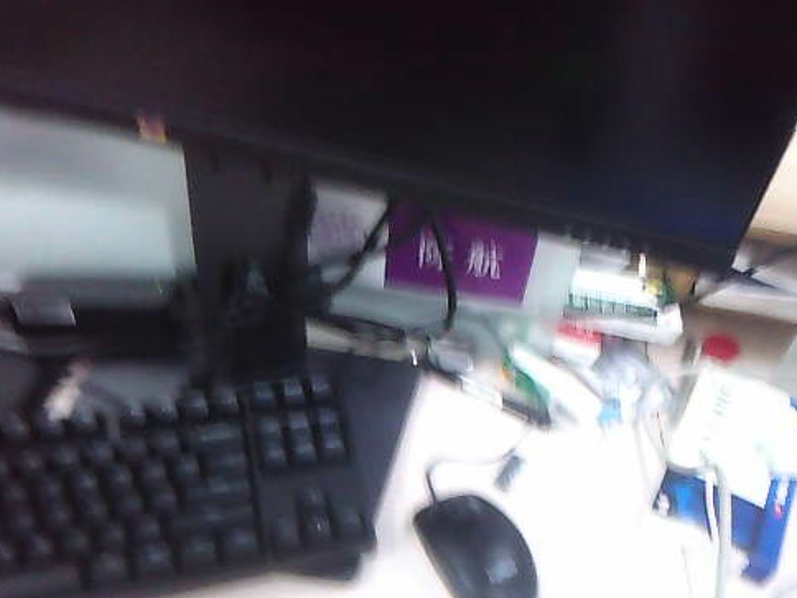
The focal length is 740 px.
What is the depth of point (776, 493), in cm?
57.1
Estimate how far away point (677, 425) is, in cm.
61.2
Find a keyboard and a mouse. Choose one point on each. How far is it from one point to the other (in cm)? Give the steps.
Keyboard: at (134, 486), depth ≈ 46.6 cm
Mouse: at (480, 560), depth ≈ 48.2 cm
Offset in the image plane ≈ 22.0 cm
Depth offset = 48.2 - 46.6 = 1.6 cm
Total distance = √(offset in the image plane² + depth offset²) = √(22.0² + 1.6²) = 22.1 cm
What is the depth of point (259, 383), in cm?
53.4
